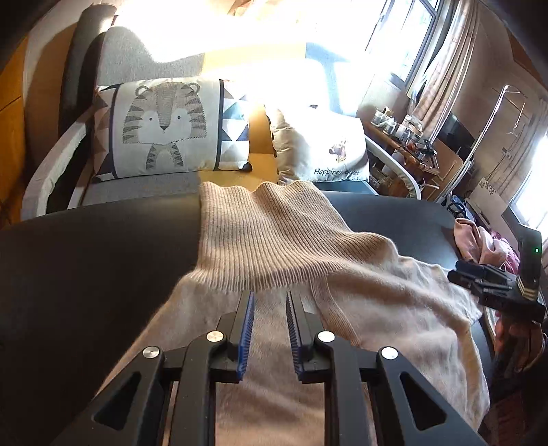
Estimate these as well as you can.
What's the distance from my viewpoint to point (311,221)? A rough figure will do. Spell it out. twenty-seven centimetres
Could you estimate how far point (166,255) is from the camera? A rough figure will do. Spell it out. twenty centimetres
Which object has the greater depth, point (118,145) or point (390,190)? point (390,190)
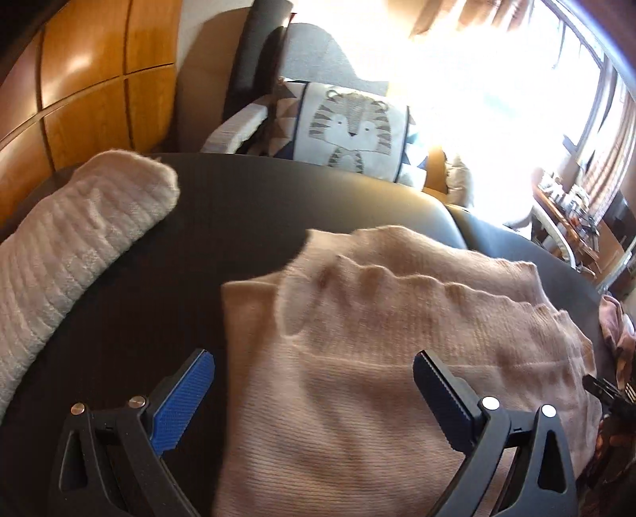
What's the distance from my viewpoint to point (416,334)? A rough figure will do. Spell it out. fifteen centimetres
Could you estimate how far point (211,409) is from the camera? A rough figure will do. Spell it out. thirteen centimetres
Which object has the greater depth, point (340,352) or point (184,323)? point (184,323)
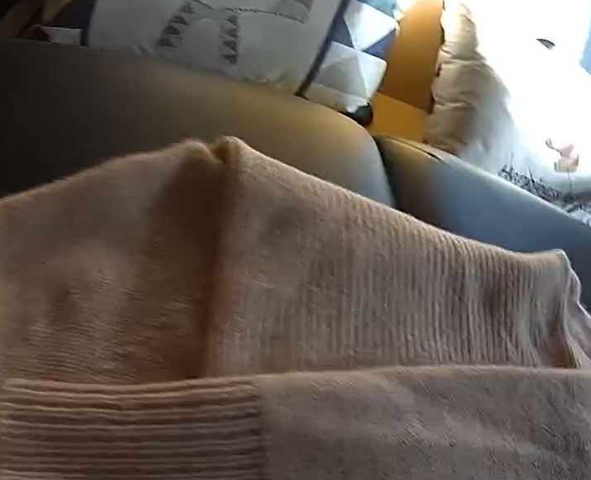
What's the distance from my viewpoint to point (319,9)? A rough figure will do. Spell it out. sixty-five centimetres
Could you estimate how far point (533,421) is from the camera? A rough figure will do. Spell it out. twenty centimetres
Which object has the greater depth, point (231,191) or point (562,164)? point (562,164)
